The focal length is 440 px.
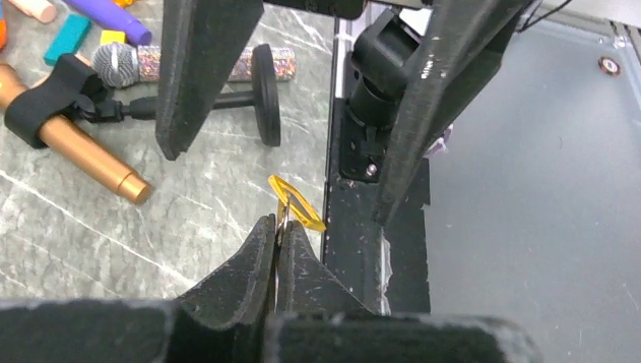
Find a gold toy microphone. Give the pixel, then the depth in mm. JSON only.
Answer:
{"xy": [55, 133], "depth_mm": 419}

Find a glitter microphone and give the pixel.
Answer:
[149,63]

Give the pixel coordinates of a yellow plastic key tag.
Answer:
[297,204]

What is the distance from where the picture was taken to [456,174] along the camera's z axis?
556mm

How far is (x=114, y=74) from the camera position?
1.529ft

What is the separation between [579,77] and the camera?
28.09 inches

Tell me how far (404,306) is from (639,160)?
459 millimetres

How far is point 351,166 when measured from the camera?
0.518m

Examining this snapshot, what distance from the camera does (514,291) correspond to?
0.499m

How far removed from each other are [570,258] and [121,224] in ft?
1.684

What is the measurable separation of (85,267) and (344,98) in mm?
359

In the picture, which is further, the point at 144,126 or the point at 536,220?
the point at 536,220

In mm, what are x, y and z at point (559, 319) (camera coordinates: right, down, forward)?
(264, 153, 496)

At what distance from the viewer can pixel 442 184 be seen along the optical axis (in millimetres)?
543

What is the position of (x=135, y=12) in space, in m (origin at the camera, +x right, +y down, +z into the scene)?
(-0.242, -0.221, 0.558)

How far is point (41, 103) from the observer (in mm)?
416

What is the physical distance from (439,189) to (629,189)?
0.974 feet

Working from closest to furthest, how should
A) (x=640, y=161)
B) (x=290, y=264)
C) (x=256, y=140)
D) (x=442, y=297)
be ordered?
(x=290, y=264) → (x=442, y=297) → (x=256, y=140) → (x=640, y=161)

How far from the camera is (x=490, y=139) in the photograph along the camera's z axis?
1.965ft
